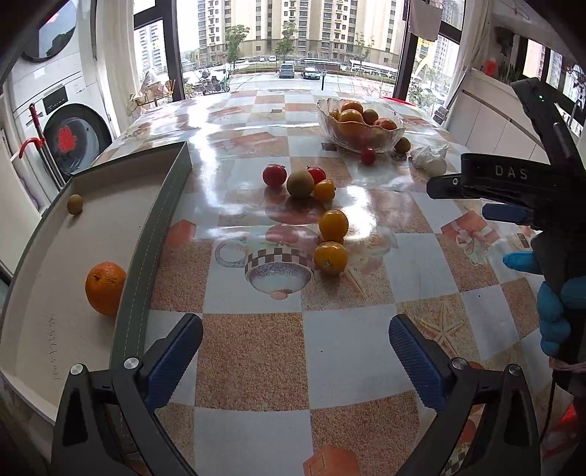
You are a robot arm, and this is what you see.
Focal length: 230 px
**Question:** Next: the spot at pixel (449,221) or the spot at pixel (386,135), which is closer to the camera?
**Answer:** The spot at pixel (449,221).

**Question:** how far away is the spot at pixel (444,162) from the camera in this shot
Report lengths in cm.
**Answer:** 22.0cm.

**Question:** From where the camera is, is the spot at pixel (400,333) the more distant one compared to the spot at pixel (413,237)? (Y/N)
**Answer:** N.

